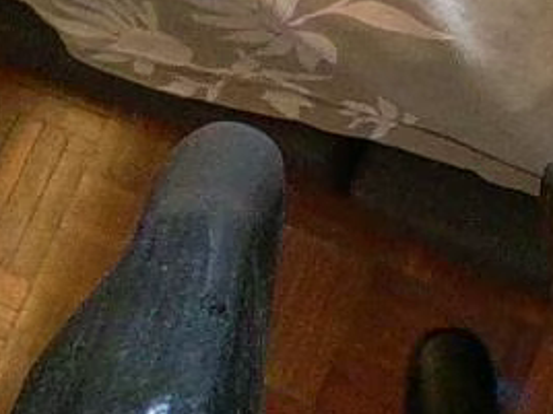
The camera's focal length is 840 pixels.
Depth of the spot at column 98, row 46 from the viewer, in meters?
0.420
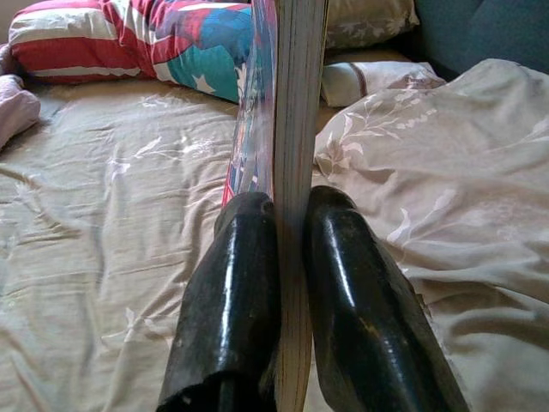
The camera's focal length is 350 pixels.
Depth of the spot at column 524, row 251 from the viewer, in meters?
0.313
